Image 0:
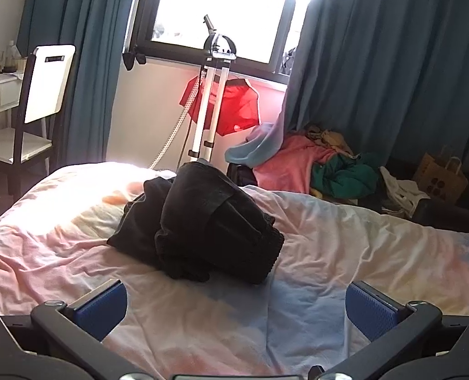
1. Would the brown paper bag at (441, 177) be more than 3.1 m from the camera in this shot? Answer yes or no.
no
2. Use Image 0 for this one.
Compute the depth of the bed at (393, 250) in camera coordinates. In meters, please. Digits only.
0.91
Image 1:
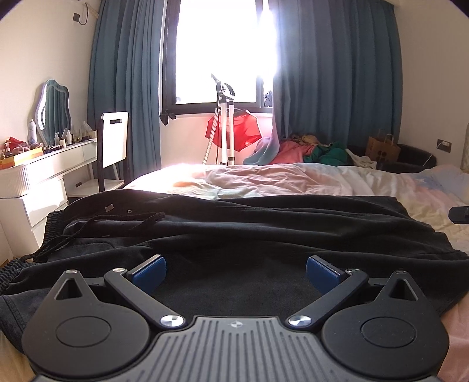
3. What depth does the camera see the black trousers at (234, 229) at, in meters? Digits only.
0.36
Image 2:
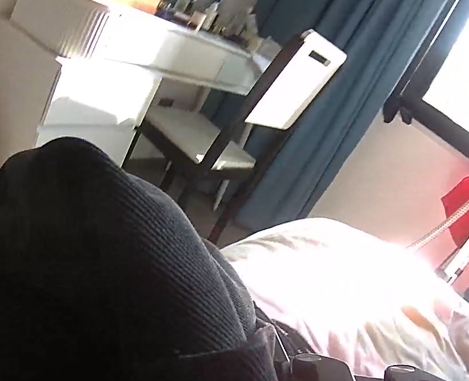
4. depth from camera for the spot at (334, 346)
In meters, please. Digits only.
0.44
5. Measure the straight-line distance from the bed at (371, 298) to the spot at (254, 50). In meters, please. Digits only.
1.34
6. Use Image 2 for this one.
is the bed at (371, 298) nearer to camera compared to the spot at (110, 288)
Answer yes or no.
no
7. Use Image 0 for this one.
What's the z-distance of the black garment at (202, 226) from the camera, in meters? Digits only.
0.62
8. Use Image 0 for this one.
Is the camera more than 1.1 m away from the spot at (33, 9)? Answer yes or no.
yes
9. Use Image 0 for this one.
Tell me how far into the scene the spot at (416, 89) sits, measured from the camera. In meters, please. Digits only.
1.80
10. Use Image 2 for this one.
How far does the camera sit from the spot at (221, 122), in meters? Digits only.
2.08
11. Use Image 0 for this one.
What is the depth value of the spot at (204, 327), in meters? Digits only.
0.53
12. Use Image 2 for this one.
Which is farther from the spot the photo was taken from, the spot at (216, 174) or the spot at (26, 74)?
spot at (216, 174)
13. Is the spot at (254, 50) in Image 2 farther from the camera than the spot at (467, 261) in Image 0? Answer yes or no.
yes
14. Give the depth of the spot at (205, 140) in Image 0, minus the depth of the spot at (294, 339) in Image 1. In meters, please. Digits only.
1.69
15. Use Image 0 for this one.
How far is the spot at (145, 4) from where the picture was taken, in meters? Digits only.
1.88
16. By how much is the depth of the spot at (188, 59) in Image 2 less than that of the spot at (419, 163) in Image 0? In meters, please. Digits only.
0.71
